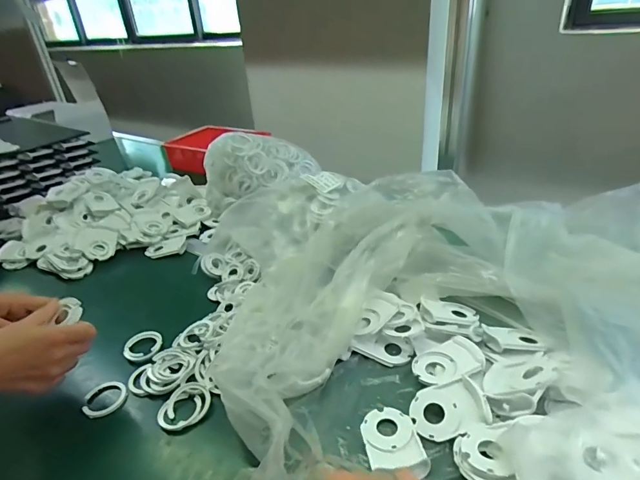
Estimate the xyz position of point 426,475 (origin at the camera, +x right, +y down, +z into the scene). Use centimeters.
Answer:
(10.8, 23.8, 40.7)

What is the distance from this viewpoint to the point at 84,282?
2.625 feet

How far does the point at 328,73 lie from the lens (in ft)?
6.832

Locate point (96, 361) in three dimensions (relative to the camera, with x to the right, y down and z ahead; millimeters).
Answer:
(-325, 177, 587)

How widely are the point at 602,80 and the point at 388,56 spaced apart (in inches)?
39.60

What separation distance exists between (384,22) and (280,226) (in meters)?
1.804

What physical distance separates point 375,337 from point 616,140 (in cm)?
180.4

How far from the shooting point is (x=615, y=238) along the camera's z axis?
0.617 metres

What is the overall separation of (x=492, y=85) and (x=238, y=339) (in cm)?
175.1

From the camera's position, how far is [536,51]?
169.7 cm

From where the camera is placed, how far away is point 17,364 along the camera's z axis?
1.332ft

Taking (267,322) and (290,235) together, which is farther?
(290,235)

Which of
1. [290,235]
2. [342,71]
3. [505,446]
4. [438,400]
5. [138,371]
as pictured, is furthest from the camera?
[342,71]

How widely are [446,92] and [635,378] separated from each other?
0.680 meters

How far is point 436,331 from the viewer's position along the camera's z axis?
55.3cm

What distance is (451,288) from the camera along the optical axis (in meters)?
0.621

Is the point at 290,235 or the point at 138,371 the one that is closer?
the point at 138,371

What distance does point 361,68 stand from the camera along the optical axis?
6.966ft

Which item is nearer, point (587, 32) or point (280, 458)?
point (280, 458)

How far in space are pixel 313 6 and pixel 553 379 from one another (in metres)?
1.959

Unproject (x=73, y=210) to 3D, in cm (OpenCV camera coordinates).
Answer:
(-56.0, -6.8, 91.7)

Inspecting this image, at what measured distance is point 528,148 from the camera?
6.248 ft

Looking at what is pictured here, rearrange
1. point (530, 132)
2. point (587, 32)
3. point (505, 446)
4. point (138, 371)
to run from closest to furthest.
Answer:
point (505, 446), point (138, 371), point (587, 32), point (530, 132)
